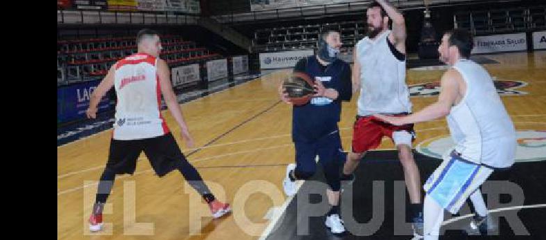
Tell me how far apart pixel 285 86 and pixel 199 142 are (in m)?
6.00

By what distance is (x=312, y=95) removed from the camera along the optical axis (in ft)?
16.3

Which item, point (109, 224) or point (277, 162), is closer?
point (109, 224)

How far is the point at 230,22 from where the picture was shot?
29963mm

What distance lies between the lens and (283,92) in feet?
16.5

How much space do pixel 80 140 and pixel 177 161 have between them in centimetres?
664

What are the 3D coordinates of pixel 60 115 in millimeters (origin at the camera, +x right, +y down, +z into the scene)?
(-4955, -117, 13693)

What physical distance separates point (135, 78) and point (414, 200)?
112 inches

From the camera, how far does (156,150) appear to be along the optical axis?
18.9 feet

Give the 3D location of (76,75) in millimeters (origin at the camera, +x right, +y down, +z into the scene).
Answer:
(-6621, -1497, 19709)

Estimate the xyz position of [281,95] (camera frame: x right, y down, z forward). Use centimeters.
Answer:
(8, -21, 500)

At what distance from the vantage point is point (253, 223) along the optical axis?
19.0 feet

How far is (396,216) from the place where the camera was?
5.53 metres

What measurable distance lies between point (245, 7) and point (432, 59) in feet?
38.5

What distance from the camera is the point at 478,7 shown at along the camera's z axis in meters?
28.3

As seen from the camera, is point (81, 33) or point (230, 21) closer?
point (81, 33)

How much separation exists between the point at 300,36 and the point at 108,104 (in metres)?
16.2

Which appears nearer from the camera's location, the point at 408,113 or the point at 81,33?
the point at 408,113

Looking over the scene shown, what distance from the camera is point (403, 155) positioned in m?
4.99

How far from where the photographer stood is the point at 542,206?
548cm

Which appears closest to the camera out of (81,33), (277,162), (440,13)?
(277,162)

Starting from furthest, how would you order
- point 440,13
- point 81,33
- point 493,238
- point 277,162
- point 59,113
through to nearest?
point 440,13, point 81,33, point 59,113, point 277,162, point 493,238

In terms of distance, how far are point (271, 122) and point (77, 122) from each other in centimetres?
498
